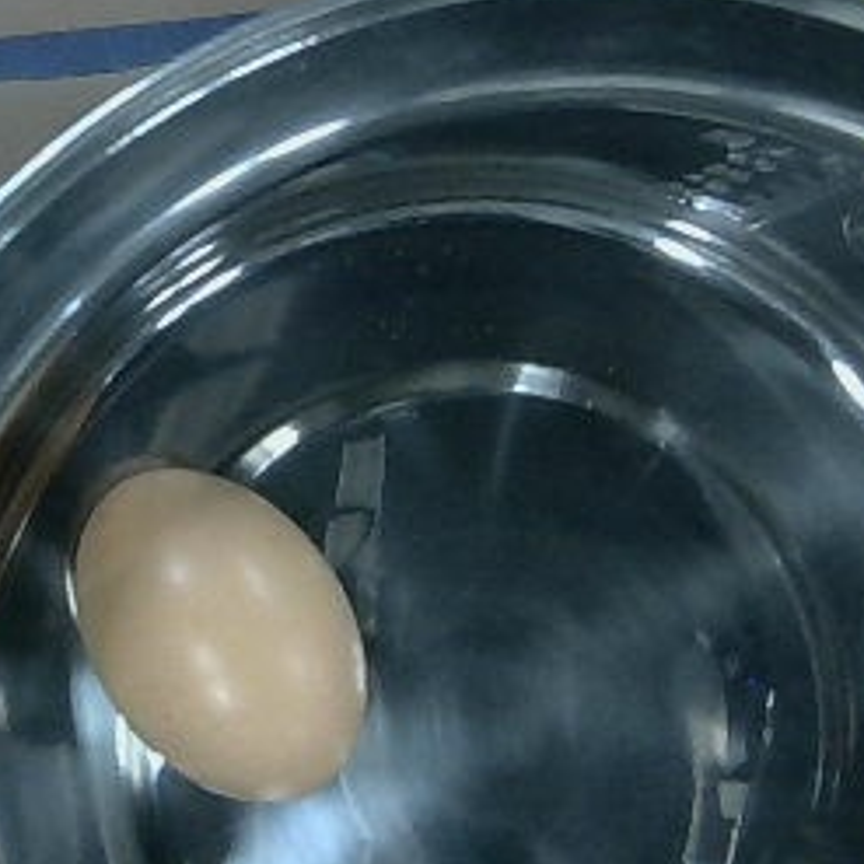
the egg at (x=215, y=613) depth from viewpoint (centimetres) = 28
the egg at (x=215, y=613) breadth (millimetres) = 61
